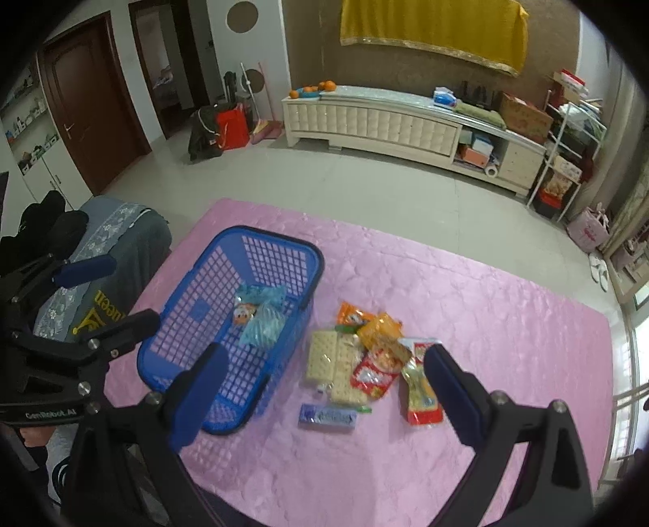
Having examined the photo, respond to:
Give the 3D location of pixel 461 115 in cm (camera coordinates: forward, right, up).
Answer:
(98.7, 73.8, 86.7)

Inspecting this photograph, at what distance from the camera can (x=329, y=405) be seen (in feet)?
1.015

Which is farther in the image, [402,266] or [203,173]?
[203,173]

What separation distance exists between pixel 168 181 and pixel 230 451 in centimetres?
188.4

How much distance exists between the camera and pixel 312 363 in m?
0.331

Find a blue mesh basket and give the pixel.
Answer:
(268, 239)

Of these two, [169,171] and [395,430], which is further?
[169,171]

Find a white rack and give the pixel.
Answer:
[568, 154]

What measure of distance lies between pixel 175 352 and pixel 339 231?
1.202 feet

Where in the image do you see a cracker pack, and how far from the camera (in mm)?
(333,361), 330 mm

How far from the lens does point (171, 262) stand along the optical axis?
477mm

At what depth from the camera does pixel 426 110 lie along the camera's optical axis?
1031 millimetres

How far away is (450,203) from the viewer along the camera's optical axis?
115.2cm

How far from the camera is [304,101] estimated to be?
4.037ft

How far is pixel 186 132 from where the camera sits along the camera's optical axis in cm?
208.1

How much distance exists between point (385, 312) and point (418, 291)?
0.239 feet

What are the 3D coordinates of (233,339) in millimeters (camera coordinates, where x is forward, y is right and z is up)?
(372, -147, -103)

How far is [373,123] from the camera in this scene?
1224mm

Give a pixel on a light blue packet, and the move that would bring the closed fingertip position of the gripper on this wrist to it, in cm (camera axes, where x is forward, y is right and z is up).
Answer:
(262, 328), offset (19.6, -8.6, -3.6)

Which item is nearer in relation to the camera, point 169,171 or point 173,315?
point 173,315

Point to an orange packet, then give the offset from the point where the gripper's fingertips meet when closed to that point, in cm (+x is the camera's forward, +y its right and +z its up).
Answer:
[379,328], offset (20.8, 7.5, -3.8)

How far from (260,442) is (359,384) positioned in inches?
6.44

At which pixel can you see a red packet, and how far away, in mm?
(375,373), 313 mm
